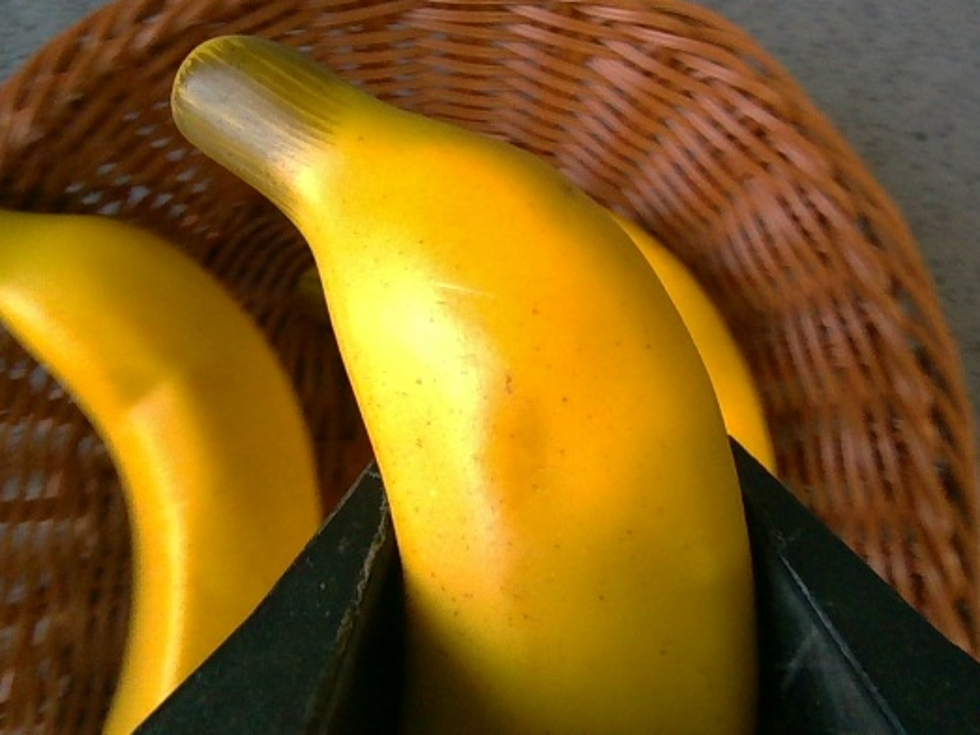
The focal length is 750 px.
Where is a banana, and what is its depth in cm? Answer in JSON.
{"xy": [533, 389], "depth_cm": 7.1}
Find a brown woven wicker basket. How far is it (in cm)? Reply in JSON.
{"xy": [478, 27], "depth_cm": 18.8}
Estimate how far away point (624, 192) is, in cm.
21.0
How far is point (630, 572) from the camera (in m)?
0.068
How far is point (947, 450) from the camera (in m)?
0.160
